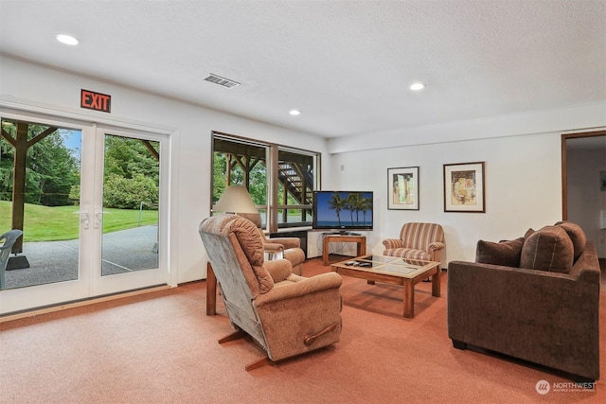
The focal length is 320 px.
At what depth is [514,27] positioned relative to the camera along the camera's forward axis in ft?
7.91

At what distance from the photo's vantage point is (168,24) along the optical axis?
7.92ft

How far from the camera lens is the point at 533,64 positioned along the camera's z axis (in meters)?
3.03

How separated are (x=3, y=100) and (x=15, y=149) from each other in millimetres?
462

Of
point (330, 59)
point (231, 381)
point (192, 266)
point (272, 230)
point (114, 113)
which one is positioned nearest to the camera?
point (231, 381)

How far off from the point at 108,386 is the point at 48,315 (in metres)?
1.74

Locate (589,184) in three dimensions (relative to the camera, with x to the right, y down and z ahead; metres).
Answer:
(6.04, -0.36, 6.64)

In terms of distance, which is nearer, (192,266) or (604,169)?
(192,266)

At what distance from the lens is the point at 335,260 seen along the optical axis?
6.22m

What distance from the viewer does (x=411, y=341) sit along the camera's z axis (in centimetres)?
259

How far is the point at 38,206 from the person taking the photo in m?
3.22

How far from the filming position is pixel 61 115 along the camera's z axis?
10.7 feet

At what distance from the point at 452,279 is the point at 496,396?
0.79m

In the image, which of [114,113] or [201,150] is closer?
[114,113]

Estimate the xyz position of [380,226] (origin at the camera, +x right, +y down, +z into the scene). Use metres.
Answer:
(1.50, 0.48, 6.12)

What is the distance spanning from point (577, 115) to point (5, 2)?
6.10 meters

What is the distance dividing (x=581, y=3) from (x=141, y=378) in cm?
381

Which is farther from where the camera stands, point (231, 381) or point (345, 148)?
point (345, 148)

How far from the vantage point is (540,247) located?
2164mm

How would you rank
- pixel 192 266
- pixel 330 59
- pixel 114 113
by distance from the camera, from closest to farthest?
pixel 330 59 < pixel 114 113 < pixel 192 266

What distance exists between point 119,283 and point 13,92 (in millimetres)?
2214

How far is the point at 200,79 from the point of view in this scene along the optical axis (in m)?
3.46

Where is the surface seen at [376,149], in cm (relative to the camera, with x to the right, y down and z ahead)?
(142, -103, 610)
